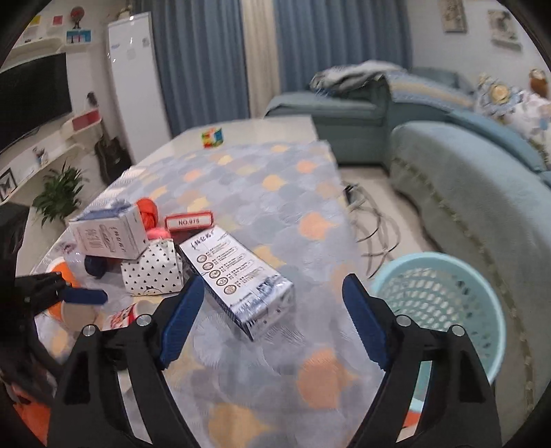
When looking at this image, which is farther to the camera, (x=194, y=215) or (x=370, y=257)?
(x=370, y=257)

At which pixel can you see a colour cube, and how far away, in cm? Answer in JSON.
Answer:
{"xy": [212, 137], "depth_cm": 65.7}

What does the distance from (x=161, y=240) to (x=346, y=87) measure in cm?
138.1

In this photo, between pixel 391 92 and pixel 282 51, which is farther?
pixel 282 51

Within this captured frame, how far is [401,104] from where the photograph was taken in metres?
0.827

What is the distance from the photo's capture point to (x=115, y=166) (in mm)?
1598

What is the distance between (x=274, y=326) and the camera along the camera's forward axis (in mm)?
181

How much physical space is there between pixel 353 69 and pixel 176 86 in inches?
70.89

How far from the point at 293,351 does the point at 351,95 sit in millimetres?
1469

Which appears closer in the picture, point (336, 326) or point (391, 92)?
point (336, 326)

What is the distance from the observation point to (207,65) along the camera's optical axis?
1.661m

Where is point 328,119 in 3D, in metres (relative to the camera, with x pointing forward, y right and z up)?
(1.088, 0.303, 0.598)

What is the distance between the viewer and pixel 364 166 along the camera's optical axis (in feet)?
4.286

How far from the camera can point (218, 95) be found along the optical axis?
6.179ft

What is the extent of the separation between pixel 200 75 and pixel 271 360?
2.423 meters

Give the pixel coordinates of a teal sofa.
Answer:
(465, 193)

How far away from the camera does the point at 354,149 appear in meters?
1.201

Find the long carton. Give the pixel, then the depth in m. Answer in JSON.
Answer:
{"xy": [238, 276], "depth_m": 0.187}

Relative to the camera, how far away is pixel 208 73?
1.717 meters

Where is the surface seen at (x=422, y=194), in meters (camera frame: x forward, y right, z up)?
(0.774, 0.654, 0.133)

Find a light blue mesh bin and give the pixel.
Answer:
(444, 303)
